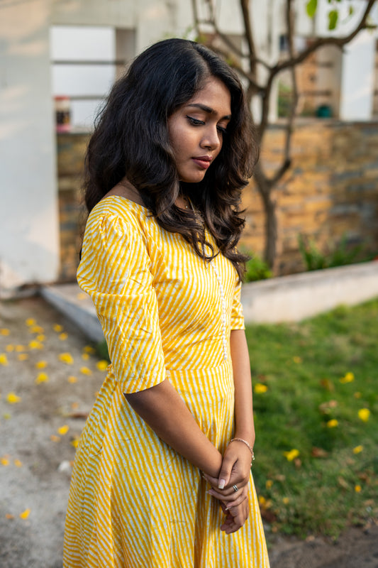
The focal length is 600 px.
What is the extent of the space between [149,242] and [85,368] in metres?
3.06

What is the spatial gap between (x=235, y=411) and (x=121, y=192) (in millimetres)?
671

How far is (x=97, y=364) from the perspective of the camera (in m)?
4.37

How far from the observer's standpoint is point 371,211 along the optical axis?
7395 millimetres

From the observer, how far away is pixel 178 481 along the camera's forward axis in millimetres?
1454

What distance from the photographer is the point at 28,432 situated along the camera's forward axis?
3465mm

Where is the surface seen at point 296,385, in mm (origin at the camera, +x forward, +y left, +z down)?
(3967, -714, 678)

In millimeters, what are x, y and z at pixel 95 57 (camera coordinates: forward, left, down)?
(9375, 1474, -3557)

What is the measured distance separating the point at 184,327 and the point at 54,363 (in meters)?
3.14

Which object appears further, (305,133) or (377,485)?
(305,133)

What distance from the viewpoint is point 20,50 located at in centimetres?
510

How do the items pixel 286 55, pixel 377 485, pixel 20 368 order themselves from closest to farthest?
pixel 377 485, pixel 20 368, pixel 286 55

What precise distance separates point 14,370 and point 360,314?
3166 millimetres

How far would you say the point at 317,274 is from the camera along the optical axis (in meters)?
5.75

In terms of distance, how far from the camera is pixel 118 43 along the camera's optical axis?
5.89 metres

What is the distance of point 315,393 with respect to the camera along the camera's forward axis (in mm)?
3906

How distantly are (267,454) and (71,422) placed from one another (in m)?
1.20

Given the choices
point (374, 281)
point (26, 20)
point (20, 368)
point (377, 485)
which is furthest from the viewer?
point (374, 281)

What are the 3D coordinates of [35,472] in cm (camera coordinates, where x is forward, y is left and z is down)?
(309, 80, 98)

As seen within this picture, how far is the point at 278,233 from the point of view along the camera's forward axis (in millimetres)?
6059

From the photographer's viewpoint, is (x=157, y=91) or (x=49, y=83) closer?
(x=157, y=91)

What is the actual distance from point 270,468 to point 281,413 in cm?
61

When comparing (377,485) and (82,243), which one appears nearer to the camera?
(82,243)
